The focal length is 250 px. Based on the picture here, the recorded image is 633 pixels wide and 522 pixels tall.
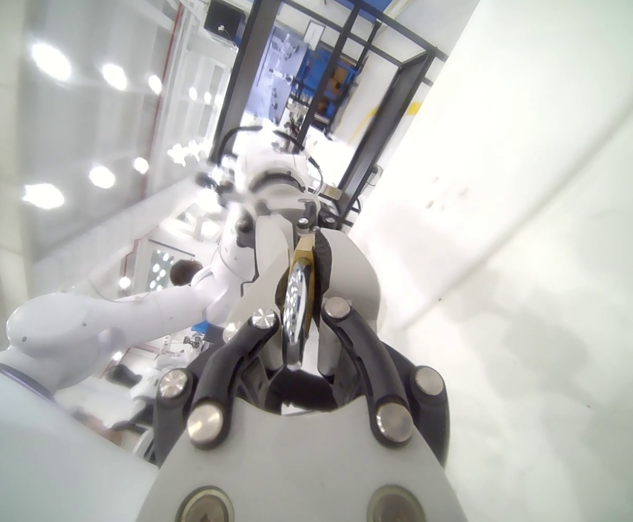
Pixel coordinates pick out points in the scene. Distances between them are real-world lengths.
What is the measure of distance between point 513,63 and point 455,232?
0.193 m

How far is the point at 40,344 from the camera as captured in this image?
30.3 centimetres

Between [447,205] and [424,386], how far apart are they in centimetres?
25.8

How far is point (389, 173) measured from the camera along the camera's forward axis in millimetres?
439

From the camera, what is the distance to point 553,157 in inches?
7.21

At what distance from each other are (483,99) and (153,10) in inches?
205.95

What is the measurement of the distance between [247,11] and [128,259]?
473.2cm

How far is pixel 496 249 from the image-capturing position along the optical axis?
0.684ft

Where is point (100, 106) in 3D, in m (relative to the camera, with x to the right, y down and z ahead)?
(-3.058, -2.182, 3.198)

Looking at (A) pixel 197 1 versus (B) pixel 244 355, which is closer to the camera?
(B) pixel 244 355

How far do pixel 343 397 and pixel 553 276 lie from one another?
0.171 m

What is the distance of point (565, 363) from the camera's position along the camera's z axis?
0.142 meters

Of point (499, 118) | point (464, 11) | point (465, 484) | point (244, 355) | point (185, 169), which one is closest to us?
point (244, 355)

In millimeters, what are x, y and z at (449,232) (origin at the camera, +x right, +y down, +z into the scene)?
(140, -31, 264)

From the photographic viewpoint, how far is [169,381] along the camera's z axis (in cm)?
7.1

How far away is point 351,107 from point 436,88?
3.761 m

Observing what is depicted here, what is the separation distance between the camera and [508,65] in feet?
0.821

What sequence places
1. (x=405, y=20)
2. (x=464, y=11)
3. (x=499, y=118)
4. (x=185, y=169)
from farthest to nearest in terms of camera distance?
(x=185, y=169) → (x=405, y=20) → (x=464, y=11) → (x=499, y=118)

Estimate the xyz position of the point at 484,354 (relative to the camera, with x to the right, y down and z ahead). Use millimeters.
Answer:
(128, 71, 191)

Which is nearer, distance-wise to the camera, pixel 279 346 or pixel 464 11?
pixel 279 346

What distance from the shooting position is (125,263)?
4.853 metres

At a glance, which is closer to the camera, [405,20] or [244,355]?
[244,355]

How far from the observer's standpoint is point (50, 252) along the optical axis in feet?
11.118
